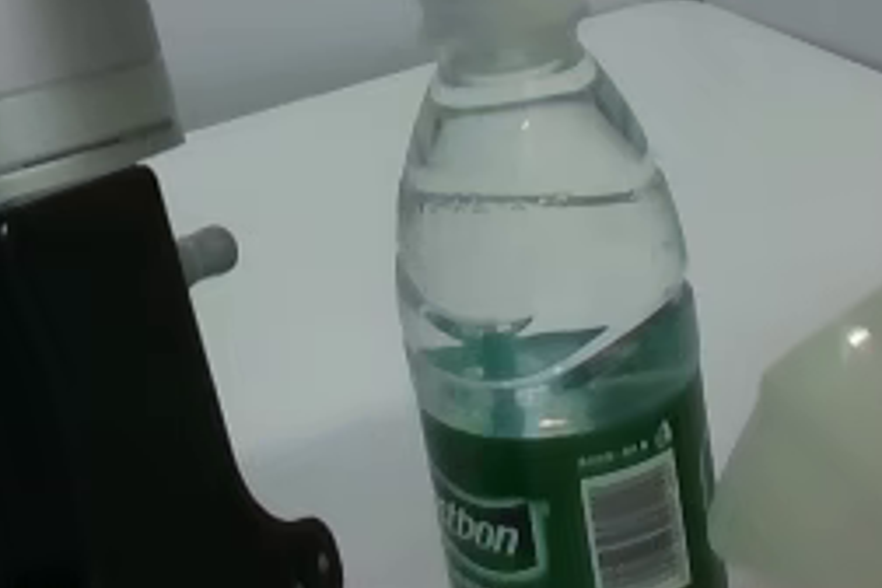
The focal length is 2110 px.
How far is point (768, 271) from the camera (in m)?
0.66
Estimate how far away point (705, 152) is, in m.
0.76
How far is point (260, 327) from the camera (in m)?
0.68
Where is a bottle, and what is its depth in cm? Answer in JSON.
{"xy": [544, 257], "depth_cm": 40.7}
